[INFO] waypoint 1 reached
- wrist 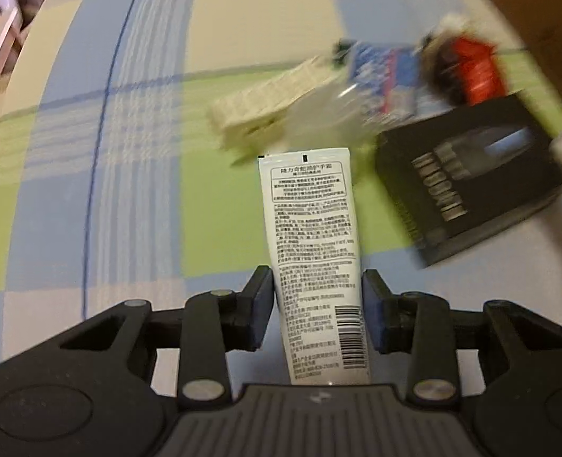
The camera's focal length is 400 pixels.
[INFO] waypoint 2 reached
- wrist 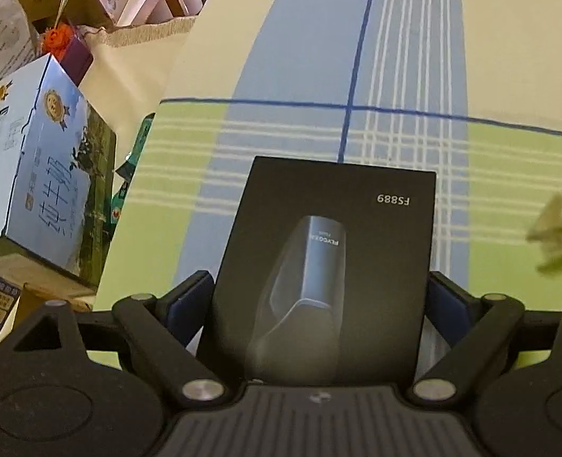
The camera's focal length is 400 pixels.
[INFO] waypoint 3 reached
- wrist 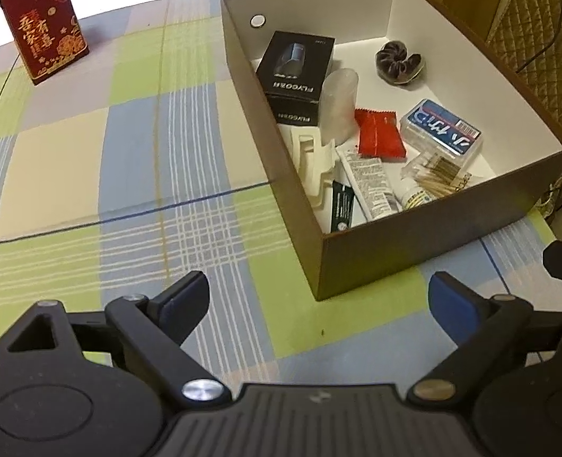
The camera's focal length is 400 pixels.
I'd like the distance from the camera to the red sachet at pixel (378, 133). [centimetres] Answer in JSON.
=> {"answer_cm": 39.8}
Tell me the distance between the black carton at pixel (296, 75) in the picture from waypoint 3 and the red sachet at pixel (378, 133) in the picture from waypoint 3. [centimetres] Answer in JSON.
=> {"answer_cm": 11.3}
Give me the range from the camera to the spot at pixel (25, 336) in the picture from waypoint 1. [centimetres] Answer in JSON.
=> {"answer_cm": 22.8}
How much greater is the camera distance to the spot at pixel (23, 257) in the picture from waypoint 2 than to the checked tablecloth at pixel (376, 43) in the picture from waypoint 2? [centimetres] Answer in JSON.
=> {"answer_cm": 12.9}
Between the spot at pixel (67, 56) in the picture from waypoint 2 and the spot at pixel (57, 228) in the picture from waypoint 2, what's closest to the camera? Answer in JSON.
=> {"answer": "spot at pixel (57, 228) in the picture from waypoint 2"}
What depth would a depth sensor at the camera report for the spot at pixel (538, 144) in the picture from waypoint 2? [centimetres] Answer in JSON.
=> {"answer_cm": 19.2}
